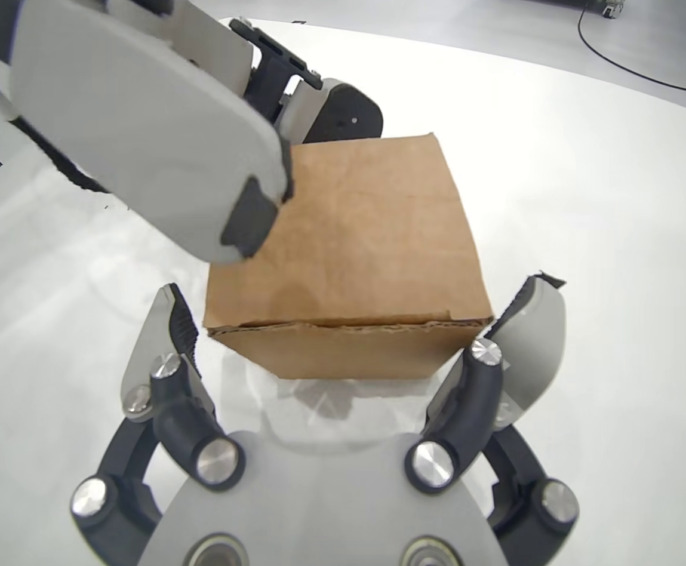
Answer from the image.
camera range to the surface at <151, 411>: 3.0 inches.
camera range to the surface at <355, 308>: 3.2 inches.
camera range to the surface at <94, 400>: 6.3 inches.
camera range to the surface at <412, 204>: 3.6 inches.
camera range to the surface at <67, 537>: 5.1 inches.
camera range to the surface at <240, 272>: 3.4 inches.
